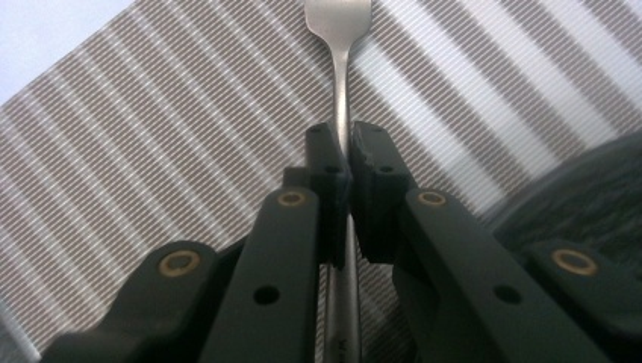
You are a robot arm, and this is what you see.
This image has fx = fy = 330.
The vector from the metal fork near (344, 83) to the point at (70, 295) has a length of 4.6 in.
From the viewpoint of this photo, the metal fork near (344, 83) is 4.3 in away.
Comparing the point at (70, 295) and the point at (564, 170), the more distant object is the point at (70, 295).
The camera is separated from the striped placemat near (173, 142) by 4.5 in.
Measured from the camera, the point at (467, 200) is 4.4 in away.
The point at (265, 241) lies at roughly 2.5 in from the camera.
